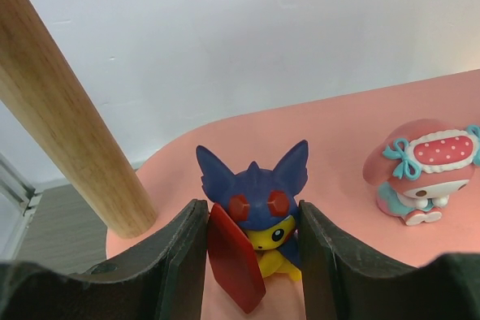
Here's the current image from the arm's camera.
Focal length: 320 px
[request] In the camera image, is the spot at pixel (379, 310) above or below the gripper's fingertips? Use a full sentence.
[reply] In the camera image, the spot at pixel (379, 310) is below the gripper's fingertips.
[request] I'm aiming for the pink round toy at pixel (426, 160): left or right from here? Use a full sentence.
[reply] Aligning the TCP with the pink round toy at pixel (426, 160) requires a shift to the right.
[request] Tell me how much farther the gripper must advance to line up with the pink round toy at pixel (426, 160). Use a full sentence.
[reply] The gripper's remaining advance to be level with the pink round toy at pixel (426, 160) is 0.010 m.
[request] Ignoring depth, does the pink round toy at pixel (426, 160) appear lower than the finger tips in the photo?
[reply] No.
